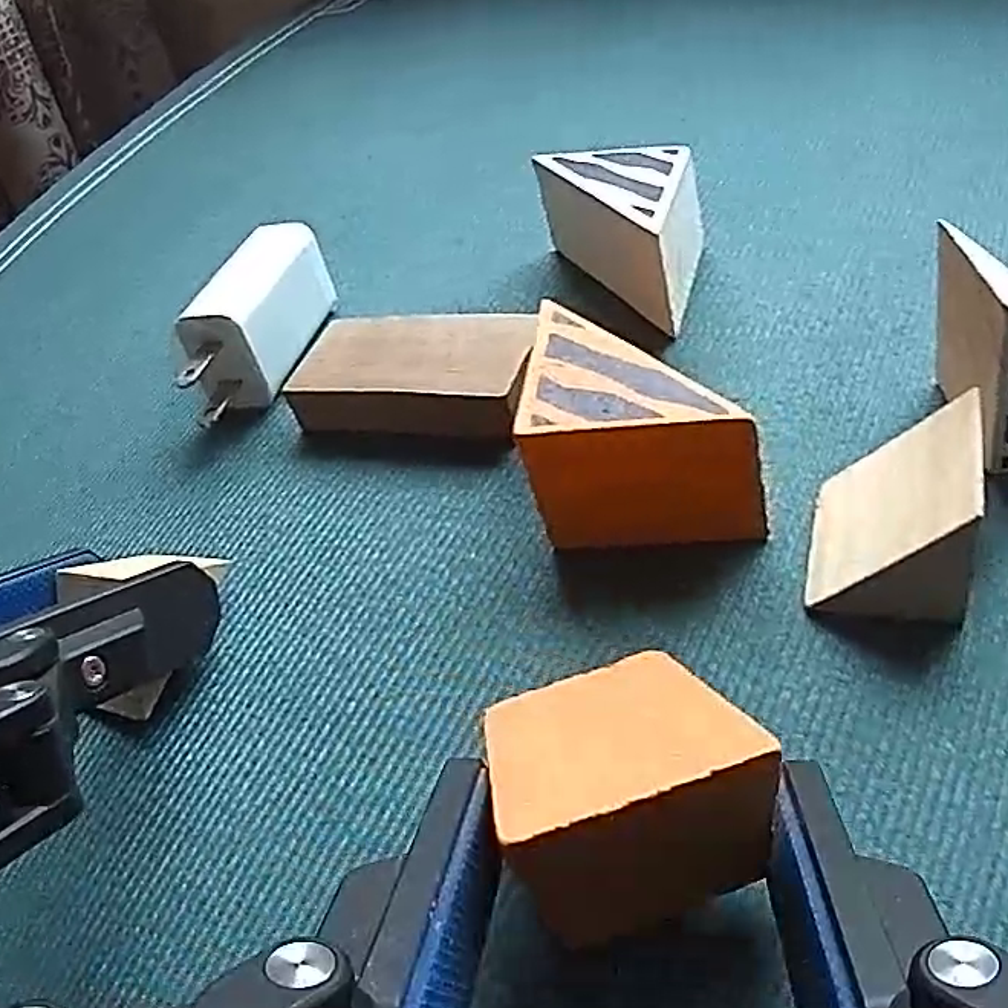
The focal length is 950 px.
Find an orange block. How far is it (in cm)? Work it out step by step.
Pixel: (630, 786)
Opposite edges: (499, 839), (777, 743)
Apparent size = √((777 - 499)² + (839 - 743)²) = 294 px
Physical size ≈ 3.2 cm
Distance from the camera = focal length · physical size / apparent size = 950 · 3.2 / 294 = 10.3 cm
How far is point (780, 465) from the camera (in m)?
0.186
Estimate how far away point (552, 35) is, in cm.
38.3
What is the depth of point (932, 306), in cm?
21.2
